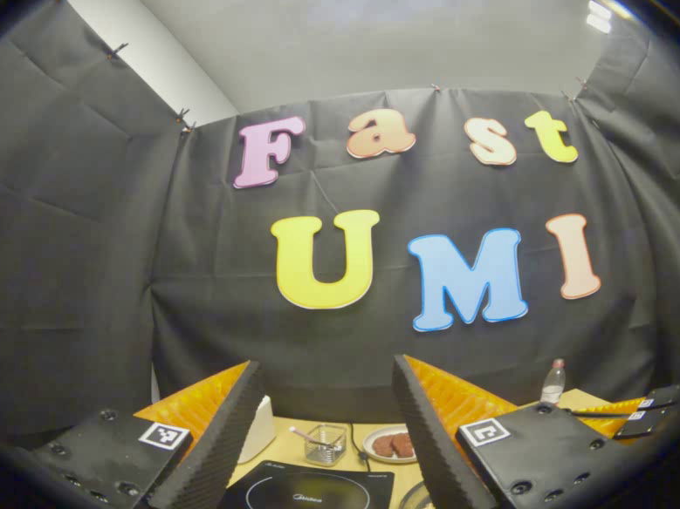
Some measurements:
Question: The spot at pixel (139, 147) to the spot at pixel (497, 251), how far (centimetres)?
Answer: Around 154.5 cm, point to point.

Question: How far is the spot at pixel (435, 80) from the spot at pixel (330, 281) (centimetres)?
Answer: Around 282.4 cm, point to point.

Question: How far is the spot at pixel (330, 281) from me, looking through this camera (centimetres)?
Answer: I'd estimate 87.3 cm.

